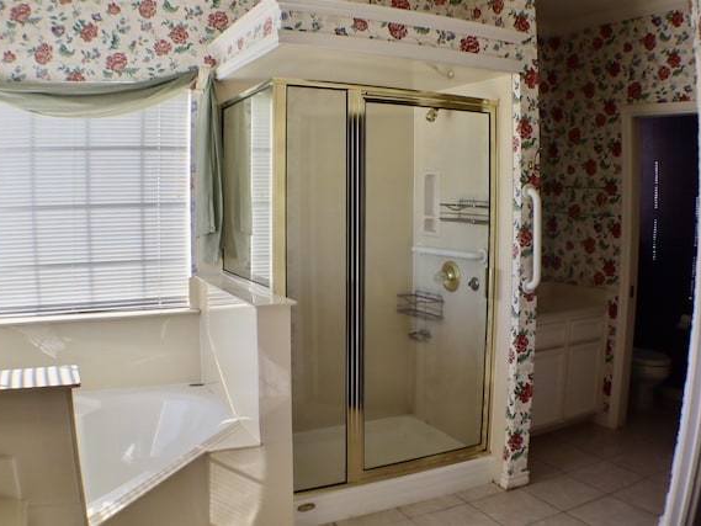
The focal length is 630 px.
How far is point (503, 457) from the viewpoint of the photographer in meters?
3.20

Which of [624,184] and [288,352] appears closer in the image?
[288,352]

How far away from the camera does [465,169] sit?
10.4 feet

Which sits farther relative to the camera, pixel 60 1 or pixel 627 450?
pixel 627 450

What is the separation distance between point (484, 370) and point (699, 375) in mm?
1021

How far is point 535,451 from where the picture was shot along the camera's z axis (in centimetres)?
367

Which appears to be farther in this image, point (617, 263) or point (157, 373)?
point (617, 263)

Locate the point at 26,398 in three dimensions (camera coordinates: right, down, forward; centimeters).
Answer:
(-90, 37, 171)

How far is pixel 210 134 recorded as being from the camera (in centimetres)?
308

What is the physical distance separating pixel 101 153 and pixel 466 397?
222 cm

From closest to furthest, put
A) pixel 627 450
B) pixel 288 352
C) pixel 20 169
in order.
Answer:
pixel 288 352, pixel 20 169, pixel 627 450

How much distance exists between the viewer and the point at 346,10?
2498 millimetres

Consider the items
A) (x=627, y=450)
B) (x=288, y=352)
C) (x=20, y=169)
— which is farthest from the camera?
(x=627, y=450)

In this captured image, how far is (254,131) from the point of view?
2837mm

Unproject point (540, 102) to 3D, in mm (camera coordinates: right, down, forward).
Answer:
(1287, -1087, 4270)

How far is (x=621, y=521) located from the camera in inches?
113

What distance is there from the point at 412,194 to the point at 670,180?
2.69 metres

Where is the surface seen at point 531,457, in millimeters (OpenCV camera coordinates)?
(1029, 1107, 3577)

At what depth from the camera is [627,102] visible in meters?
3.95

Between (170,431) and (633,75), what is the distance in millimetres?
3404

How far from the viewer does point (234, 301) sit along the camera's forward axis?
8.49 ft

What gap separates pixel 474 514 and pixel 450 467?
0.88ft

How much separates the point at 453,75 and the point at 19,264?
226 cm
